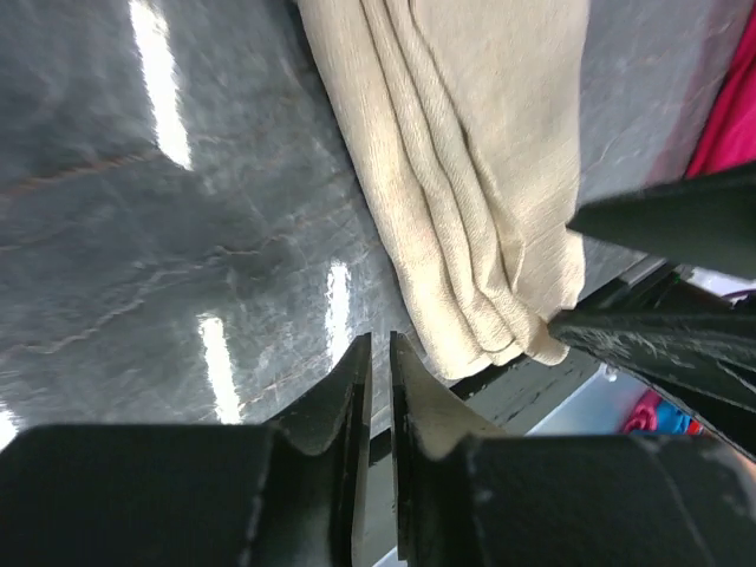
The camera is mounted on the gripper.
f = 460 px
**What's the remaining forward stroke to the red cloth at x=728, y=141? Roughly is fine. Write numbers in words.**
Twenty-one centimetres

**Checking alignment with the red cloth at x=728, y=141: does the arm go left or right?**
Right

